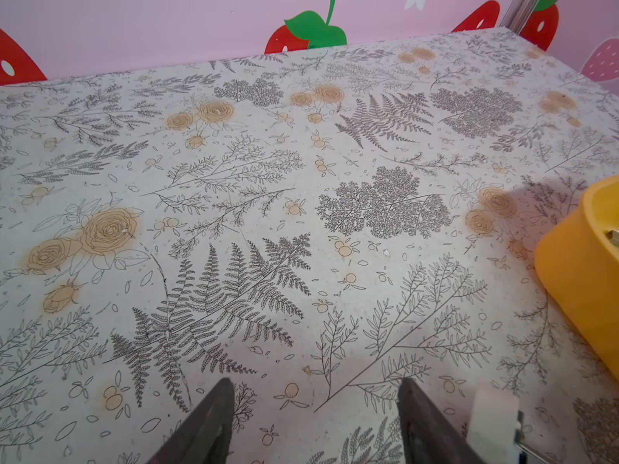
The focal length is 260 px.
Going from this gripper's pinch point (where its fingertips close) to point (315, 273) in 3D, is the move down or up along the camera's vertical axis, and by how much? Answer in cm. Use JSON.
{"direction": "up", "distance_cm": 2.3}

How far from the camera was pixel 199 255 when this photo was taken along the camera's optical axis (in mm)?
214

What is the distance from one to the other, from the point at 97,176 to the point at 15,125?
0.119 metres

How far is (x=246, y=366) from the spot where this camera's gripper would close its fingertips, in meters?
0.096

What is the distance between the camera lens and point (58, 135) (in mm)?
277

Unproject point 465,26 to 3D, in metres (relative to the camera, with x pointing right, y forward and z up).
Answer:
(0.324, 0.542, 0.397)

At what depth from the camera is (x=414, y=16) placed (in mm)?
486

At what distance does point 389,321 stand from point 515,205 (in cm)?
19.5

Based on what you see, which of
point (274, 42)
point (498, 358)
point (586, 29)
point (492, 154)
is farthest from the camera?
point (586, 29)

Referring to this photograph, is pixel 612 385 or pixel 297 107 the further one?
pixel 297 107

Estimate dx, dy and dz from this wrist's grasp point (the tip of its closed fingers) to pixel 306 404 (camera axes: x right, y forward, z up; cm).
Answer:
(-0.4, 7.0, -4.8)

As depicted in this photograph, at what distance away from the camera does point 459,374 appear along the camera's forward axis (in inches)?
6.91

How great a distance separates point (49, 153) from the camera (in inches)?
10.34

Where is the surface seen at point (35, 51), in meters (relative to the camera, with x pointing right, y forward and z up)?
(-0.326, 0.330, 0.202)

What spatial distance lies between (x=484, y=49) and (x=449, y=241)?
440mm

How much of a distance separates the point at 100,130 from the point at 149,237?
0.151m

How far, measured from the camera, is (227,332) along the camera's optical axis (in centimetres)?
18.2

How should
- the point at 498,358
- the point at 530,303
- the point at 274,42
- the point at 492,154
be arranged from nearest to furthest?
the point at 498,358 < the point at 530,303 < the point at 492,154 < the point at 274,42

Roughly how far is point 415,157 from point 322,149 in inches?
4.26

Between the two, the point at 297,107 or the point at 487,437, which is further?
the point at 297,107

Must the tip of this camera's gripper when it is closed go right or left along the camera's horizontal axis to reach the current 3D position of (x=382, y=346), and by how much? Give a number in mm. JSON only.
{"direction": "right", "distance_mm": 51}

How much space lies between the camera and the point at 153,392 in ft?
0.527

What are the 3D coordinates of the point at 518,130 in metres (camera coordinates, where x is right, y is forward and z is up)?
(0.281, 0.343, 0.126)

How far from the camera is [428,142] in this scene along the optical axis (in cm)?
31.5

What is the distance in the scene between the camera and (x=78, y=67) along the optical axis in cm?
35.4

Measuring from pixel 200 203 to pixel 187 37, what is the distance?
0.273 m

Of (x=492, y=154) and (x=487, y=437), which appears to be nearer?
(x=487, y=437)
